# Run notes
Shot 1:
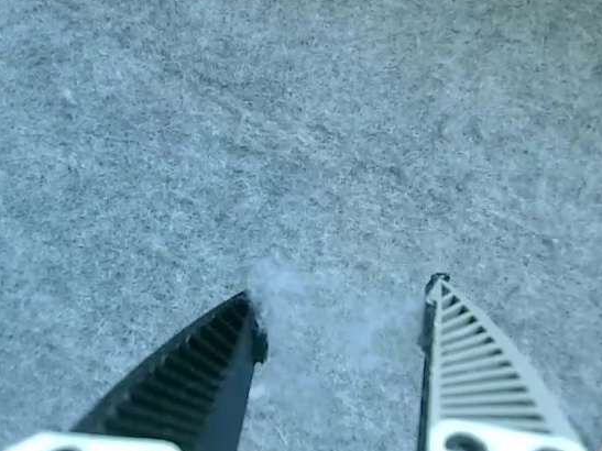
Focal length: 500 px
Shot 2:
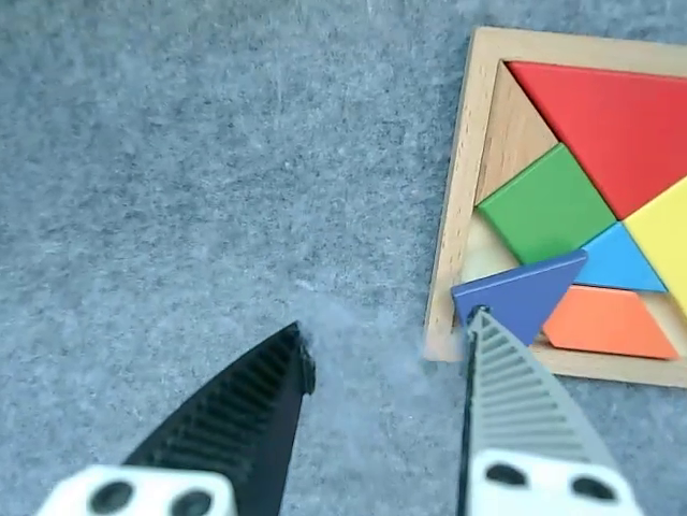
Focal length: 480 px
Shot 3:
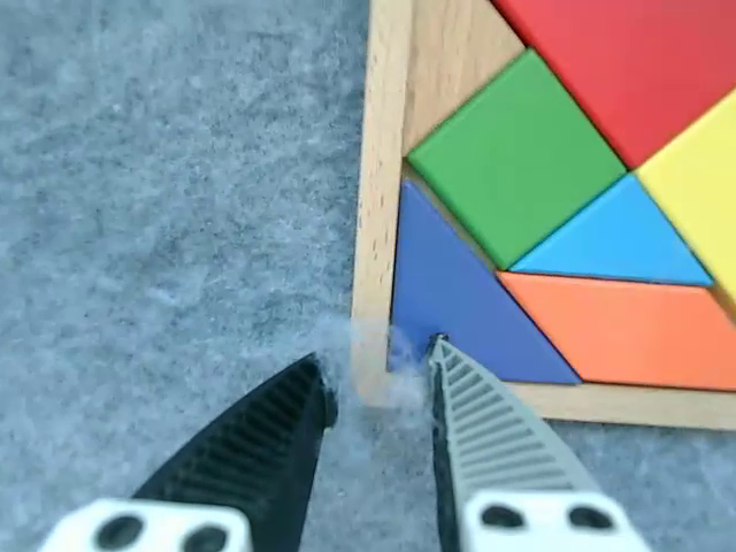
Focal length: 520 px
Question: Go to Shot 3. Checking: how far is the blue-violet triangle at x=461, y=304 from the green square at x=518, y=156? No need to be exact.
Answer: 0.04 metres

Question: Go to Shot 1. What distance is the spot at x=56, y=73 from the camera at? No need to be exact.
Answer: 0.19 metres

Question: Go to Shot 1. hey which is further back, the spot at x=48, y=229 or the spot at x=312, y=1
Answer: the spot at x=312, y=1

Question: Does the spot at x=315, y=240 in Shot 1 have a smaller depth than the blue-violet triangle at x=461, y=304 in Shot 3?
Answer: no

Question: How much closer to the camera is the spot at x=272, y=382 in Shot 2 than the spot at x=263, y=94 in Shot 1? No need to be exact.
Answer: 0.08 metres

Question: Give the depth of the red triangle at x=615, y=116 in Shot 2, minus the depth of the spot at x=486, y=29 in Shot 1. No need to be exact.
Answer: -0.05 metres

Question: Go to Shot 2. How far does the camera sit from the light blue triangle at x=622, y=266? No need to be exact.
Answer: 0.17 metres

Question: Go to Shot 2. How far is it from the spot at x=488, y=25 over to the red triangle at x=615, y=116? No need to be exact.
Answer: 0.05 metres

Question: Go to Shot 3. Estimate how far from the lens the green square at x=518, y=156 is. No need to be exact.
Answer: 0.11 metres

